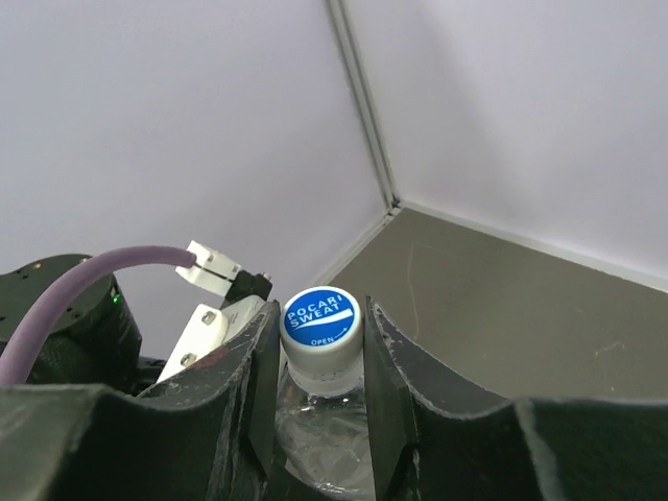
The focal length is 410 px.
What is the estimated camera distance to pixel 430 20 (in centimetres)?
63.8

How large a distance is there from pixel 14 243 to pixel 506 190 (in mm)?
782

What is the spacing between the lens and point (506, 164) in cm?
71.7

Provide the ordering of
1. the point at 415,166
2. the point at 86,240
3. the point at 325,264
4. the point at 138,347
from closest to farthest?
the point at 138,347
the point at 86,240
the point at 415,166
the point at 325,264

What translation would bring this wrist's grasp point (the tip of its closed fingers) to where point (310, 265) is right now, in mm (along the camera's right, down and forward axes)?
(-48, 6, 766)

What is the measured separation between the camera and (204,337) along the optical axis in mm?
157

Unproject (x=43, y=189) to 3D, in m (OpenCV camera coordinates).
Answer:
(-0.383, -0.085, 0.534)

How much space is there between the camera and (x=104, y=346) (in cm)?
19.0

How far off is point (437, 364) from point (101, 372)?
17.2 cm

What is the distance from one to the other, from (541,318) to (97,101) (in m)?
0.729

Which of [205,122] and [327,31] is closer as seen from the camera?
[205,122]

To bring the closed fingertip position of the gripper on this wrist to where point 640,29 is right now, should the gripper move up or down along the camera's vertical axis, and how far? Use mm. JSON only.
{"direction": "up", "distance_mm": 278}

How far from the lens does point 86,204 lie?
1.881 feet

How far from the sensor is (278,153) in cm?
76.2

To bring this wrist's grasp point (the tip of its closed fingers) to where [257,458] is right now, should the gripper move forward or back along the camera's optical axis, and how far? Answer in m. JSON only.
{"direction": "back", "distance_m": 0.074}

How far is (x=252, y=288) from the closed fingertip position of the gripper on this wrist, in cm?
4.0

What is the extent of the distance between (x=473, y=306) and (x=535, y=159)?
26.7 cm

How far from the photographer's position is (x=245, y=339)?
0.103 meters

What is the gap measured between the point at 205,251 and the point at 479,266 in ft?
2.244

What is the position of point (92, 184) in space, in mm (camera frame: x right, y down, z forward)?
(-340, -98, 571)

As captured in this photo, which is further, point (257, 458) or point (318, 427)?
point (318, 427)

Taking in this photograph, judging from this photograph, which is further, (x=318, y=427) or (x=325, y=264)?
(x=325, y=264)

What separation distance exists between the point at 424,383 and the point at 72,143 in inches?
24.11

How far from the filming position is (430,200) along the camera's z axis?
931 millimetres

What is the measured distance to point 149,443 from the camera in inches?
1.49

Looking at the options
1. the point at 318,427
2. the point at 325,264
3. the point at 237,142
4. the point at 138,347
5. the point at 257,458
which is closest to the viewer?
the point at 257,458

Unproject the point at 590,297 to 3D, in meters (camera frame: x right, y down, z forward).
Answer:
(0.414, 0.071, 0.654)
